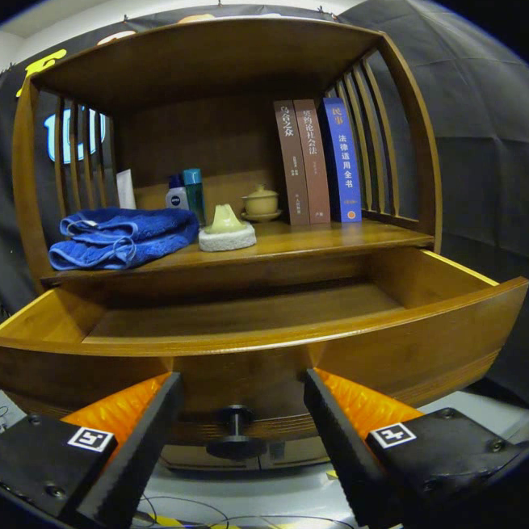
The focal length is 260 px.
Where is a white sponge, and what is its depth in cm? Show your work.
Pixel: (223, 241)
Edge pixels: (199, 241), (254, 234)
Size in pixels = sqrt((254 - 199)^2 + (241 - 234)^2) = 55 px
Actual size: about 6.9 cm
Distance = focal length * actual size / size in pixels = 260 * 6.9 / 55 = 32.6 cm
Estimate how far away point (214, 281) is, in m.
0.442
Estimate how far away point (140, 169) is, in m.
0.565
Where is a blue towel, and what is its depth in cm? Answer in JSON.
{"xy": [123, 237], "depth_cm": 30.4}
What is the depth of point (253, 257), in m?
0.282
